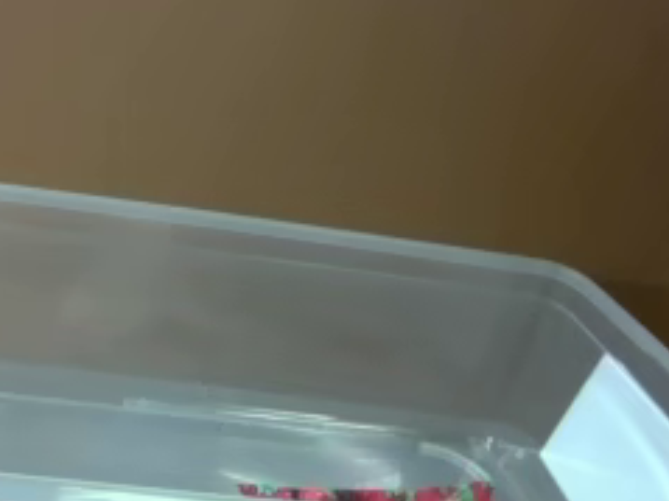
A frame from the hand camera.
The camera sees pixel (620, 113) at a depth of 67.2 cm.
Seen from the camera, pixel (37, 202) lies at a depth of 36.0 cm.
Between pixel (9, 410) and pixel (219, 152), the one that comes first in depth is pixel (9, 410).
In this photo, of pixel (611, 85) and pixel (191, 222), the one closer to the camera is pixel (191, 222).
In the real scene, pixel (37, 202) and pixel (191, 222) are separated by 6.5 cm, point to point.
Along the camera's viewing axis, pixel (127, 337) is 39.9 cm out.
